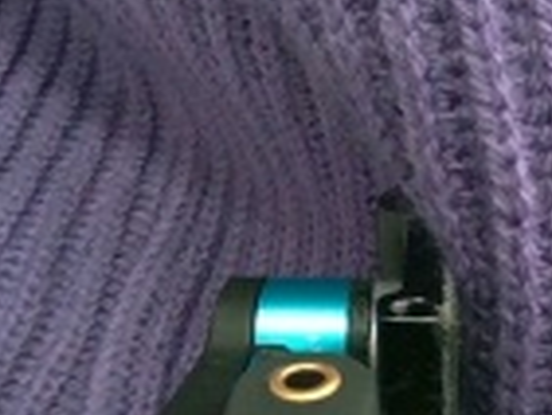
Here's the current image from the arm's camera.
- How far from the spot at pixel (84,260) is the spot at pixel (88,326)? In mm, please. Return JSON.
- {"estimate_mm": 11}
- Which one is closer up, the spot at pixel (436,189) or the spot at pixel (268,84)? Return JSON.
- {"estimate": "spot at pixel (436,189)"}
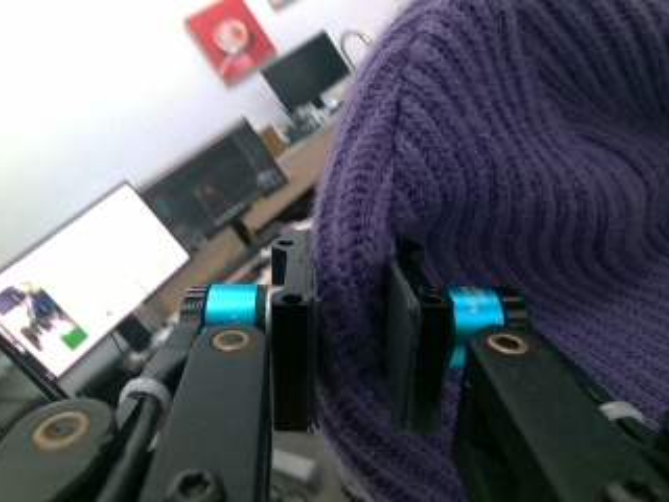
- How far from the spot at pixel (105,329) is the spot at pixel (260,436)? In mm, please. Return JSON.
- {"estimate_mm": 1568}
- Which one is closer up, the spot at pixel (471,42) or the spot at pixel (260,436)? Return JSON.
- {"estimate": "spot at pixel (260,436)"}
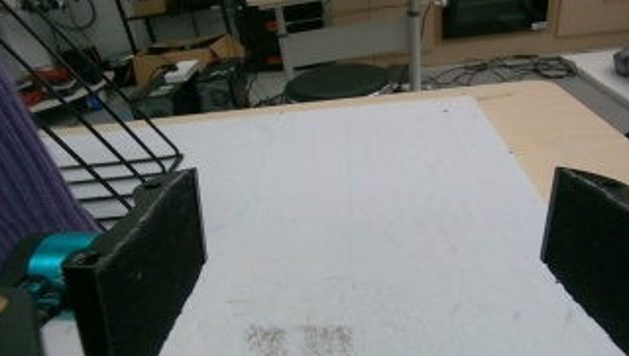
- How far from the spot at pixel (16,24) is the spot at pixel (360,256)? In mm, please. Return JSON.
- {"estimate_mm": 3106}
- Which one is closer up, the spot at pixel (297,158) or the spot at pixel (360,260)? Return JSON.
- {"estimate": "spot at pixel (360,260)"}
